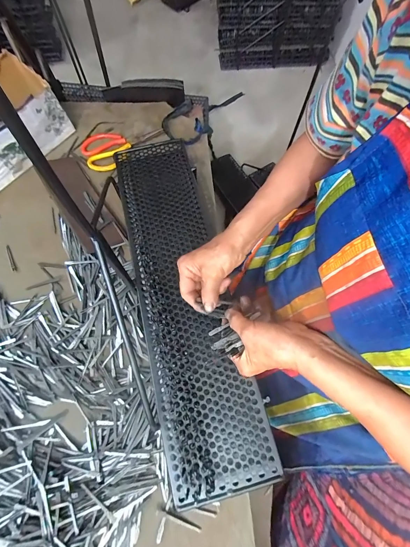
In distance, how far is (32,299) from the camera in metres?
0.501

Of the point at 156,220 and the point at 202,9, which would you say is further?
the point at 202,9

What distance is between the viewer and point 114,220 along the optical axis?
54.6 centimetres

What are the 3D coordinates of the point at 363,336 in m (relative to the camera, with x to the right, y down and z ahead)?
(0.153, 0.061, 0.259)

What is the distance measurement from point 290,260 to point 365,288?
15.0 centimetres

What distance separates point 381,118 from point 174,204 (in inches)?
13.61

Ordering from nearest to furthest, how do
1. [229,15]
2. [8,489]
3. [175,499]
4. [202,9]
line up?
[175,499] < [8,489] < [229,15] < [202,9]

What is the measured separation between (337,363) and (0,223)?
674 millimetres

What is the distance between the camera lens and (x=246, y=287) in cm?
47.5

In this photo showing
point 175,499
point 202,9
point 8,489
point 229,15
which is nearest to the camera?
point 175,499

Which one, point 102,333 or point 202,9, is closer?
point 102,333

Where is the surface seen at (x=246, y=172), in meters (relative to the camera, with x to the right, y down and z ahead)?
(0.182, -0.447, 1.188)

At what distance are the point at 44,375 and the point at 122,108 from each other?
2.080 feet

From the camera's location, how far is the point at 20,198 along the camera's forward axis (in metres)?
0.601

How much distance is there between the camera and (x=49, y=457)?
0.401 meters

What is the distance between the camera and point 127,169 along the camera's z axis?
527 millimetres

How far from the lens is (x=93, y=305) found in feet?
1.597

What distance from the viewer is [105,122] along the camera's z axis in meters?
0.657

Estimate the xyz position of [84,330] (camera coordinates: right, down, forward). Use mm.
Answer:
(-212, 100, 470)

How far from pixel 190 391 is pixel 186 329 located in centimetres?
8.6

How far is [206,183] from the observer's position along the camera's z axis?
1.936 ft

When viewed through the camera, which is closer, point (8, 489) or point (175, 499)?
point (175, 499)

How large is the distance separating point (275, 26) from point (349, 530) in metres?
1.790
